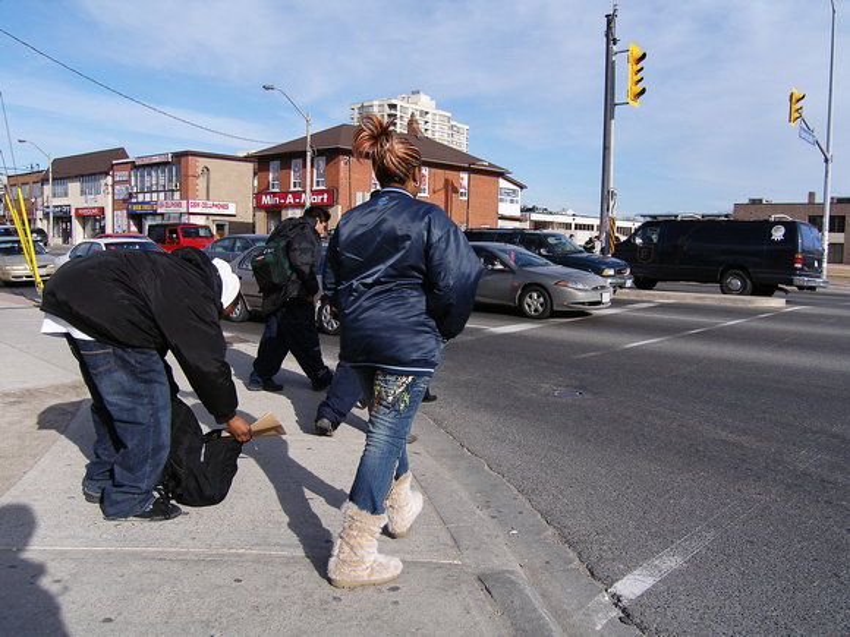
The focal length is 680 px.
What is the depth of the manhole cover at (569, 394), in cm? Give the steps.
Endpoints: (553, 393), (585, 394)
Physical size ~ 31.2 cm
Size in pixels = sqrt((585 - 553)**2 + (394 - 393)**2) = 32 px
Depth = focal length * physical size / size in pixels = 680 * 31.2 / 32 = 663.0 cm
